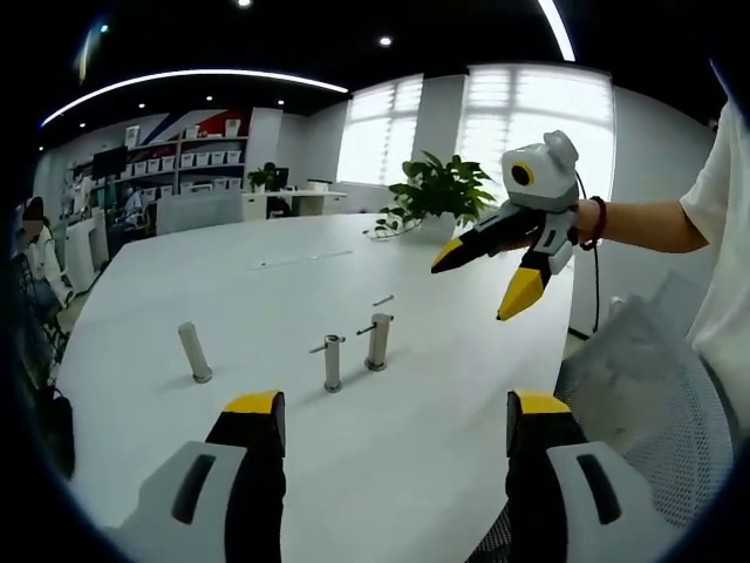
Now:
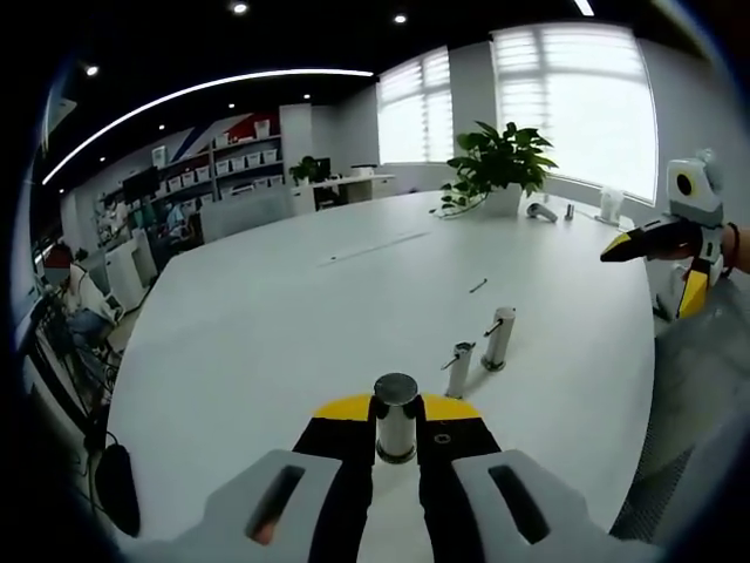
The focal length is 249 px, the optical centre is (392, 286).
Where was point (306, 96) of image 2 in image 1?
[280, 102]
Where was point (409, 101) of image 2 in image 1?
[376, 123]
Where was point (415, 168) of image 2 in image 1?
[368, 189]
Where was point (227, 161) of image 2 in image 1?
[193, 154]
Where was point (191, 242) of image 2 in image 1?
[145, 232]
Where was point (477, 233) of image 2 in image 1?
[402, 256]
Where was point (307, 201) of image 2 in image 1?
[259, 208]
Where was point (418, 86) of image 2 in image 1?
[388, 109]
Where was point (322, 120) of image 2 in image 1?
[290, 129]
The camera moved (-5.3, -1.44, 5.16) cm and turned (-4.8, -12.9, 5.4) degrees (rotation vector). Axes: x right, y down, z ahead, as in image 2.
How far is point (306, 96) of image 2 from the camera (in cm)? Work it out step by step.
Same point in image 1: (280, 102)
Lens distortion: too large to triangulate
Estimated depth ≈ 386.3 cm
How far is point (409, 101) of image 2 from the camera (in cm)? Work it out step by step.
Same point in image 1: (376, 123)
Lens distortion: too large to triangulate
Estimated depth ≈ 303.3 cm
